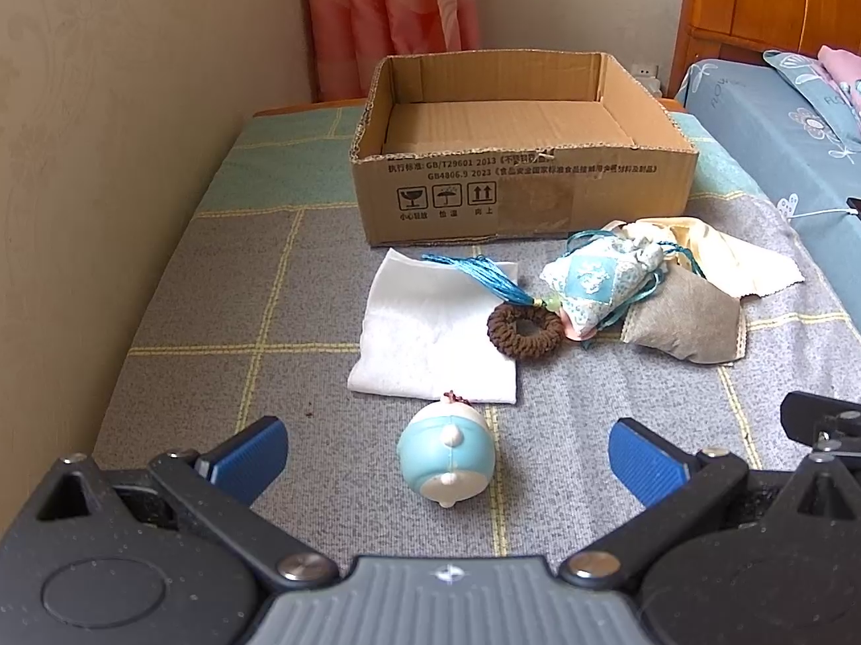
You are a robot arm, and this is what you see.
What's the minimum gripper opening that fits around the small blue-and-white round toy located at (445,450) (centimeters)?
4.5 cm
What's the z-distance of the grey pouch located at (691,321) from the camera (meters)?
0.281 m
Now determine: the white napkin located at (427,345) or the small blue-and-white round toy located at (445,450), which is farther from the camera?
The white napkin
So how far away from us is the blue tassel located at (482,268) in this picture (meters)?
0.303 m
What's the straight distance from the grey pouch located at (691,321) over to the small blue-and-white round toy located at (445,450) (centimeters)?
17.6 cm
